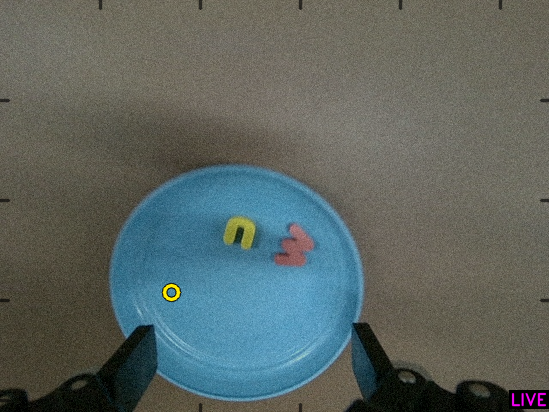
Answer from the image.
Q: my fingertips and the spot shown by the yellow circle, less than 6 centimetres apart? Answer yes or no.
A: no
